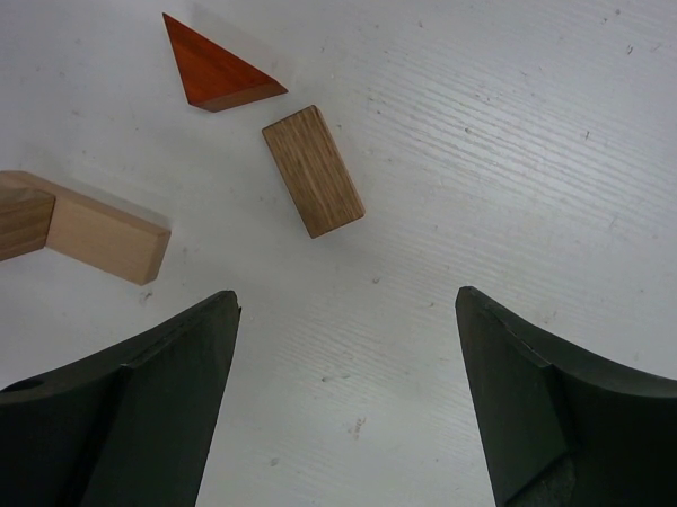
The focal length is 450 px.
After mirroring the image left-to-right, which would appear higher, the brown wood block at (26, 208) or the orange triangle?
The orange triangle.
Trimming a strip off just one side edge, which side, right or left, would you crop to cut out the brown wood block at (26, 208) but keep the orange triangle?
Left.
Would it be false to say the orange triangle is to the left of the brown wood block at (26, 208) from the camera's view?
Yes.
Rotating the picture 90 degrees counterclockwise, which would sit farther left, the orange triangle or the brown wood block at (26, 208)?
The orange triangle.
